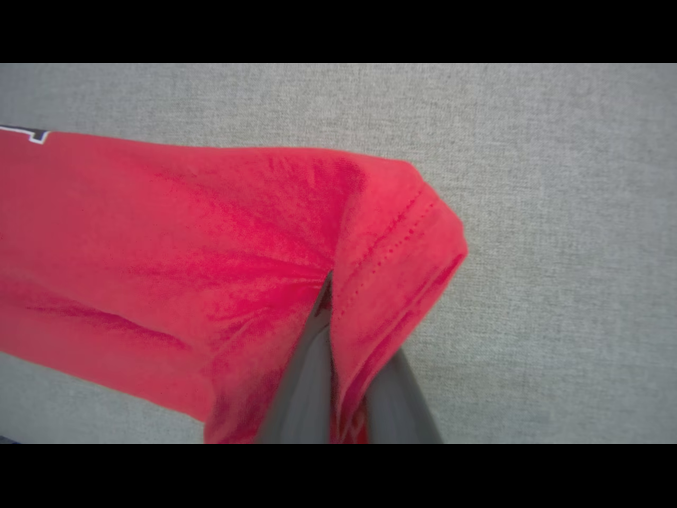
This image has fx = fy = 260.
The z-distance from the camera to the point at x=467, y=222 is 122 millimeters.
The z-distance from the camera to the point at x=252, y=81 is 137 millimeters.
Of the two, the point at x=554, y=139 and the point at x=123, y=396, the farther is the point at x=123, y=396.
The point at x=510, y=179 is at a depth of 121 millimeters.
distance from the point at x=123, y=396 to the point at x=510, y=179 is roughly 240 millimeters
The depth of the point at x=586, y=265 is 116 millimeters.
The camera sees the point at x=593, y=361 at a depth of 115 millimeters.
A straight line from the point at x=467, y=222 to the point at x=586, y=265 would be 58 millimeters long.
